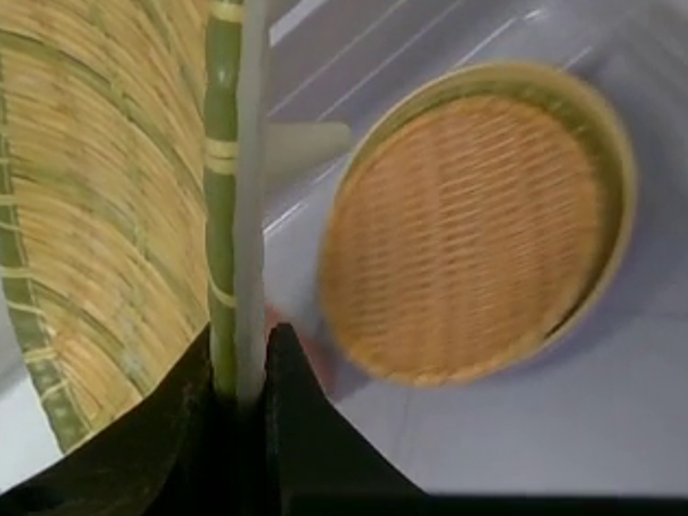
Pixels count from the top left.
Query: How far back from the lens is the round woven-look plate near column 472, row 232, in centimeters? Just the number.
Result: 50.9
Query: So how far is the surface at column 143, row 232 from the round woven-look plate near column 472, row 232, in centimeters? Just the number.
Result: 32.4
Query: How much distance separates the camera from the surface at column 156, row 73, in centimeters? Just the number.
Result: 16.7
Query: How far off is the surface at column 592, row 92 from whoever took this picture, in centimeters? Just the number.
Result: 48.6
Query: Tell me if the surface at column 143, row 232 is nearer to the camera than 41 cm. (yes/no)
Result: yes
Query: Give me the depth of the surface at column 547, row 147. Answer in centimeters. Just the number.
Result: 49.1
